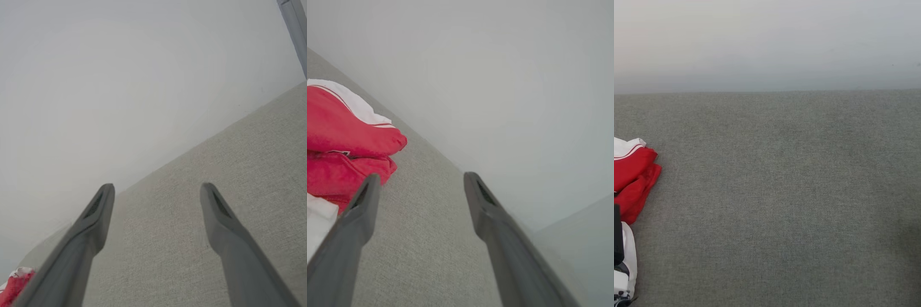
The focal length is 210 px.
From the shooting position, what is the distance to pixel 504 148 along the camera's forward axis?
2.120 feet

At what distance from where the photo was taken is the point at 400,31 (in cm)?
45.6

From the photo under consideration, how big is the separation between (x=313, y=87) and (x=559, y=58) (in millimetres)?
526

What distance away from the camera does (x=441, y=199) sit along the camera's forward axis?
1.085 feet

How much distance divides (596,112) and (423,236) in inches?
22.81

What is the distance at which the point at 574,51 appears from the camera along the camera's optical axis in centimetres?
51.7

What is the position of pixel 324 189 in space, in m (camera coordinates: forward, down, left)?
(0.156, 0.030, 0.110)

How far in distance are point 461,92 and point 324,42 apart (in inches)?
14.17

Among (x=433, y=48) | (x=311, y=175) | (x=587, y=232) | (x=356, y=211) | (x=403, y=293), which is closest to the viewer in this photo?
(x=356, y=211)

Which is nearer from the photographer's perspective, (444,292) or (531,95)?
(444,292)

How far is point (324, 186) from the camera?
15.5 centimetres

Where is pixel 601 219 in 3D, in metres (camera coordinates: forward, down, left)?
(0.855, 0.242, -0.509)

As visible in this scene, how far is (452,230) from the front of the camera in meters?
0.305

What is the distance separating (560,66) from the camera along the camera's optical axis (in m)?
0.535

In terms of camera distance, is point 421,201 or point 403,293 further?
point 421,201

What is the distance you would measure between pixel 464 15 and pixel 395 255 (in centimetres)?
47.7

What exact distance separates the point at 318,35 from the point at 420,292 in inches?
22.31

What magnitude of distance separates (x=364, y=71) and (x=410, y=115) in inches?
6.40

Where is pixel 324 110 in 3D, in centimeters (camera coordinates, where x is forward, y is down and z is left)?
(18.5, -4.2, 13.3)

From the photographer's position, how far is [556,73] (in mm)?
544

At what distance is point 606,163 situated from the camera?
0.713 meters

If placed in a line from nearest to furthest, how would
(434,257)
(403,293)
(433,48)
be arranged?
1. (403,293)
2. (434,257)
3. (433,48)

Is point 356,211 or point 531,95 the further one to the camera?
point 531,95
